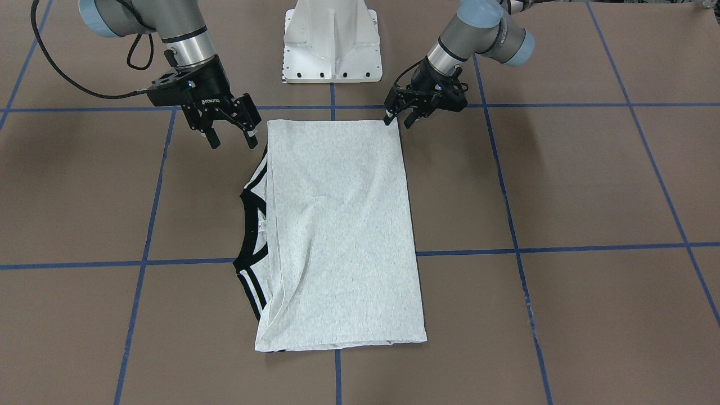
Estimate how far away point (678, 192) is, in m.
0.943
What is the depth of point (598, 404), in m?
0.736
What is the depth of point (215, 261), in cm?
81.7
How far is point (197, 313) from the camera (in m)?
0.778
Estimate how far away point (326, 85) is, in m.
1.029
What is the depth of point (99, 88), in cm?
99.6
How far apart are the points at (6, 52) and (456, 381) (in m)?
1.363
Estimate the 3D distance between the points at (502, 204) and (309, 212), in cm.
44.5
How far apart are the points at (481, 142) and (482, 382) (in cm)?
55.2
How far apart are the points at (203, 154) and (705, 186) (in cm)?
122.9
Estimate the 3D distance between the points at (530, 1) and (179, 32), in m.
0.715
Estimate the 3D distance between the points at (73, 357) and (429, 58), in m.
0.906
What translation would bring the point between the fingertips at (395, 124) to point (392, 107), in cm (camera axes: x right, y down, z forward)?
-1.3, -2.3, -7.6
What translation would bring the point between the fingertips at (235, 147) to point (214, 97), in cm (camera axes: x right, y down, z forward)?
-0.6, -7.2, -9.7
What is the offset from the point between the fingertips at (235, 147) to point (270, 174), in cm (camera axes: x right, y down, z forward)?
4.1, 4.4, 12.5
